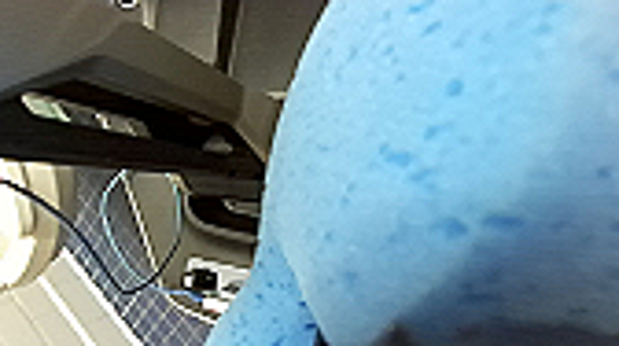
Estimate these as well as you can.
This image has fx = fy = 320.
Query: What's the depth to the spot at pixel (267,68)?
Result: 47.7 cm
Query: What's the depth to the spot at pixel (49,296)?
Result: 95.9 cm
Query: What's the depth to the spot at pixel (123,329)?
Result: 101.6 cm
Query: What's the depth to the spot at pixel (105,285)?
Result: 104.4 cm
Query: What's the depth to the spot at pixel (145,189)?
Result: 51.1 cm
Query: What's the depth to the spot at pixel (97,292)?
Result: 105.8 cm
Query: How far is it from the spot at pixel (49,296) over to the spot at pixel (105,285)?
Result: 14.3 cm
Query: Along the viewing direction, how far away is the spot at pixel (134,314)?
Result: 100.0 cm
